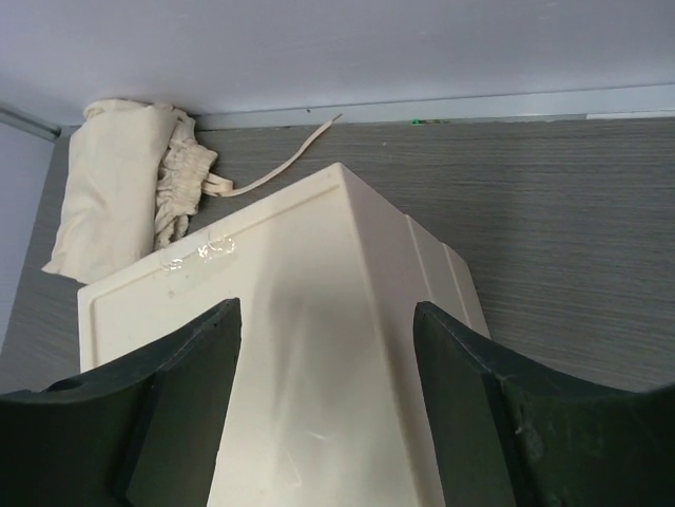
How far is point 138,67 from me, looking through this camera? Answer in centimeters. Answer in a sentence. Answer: In camera coordinates, point 138,67 has a depth of 48.0 cm.
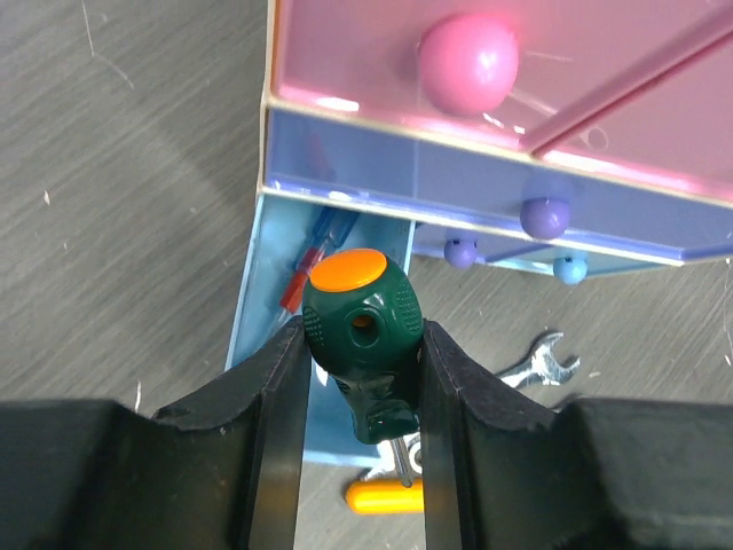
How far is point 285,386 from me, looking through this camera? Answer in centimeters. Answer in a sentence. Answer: In camera coordinates, point 285,386 has a depth of 9.6 cm.
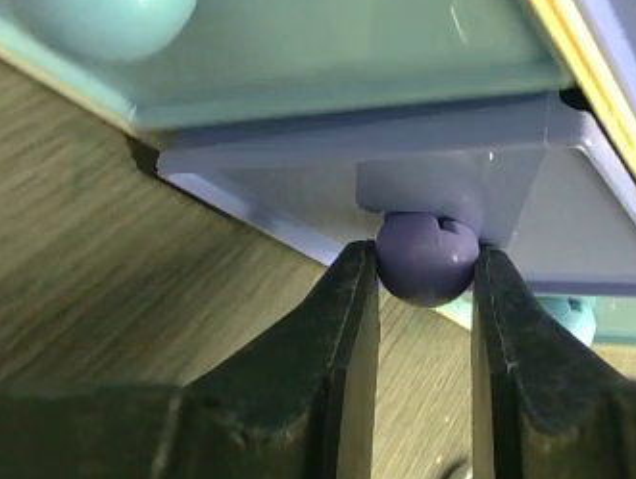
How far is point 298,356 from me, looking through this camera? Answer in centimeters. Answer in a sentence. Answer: In camera coordinates, point 298,356 has a depth of 9.3 cm.
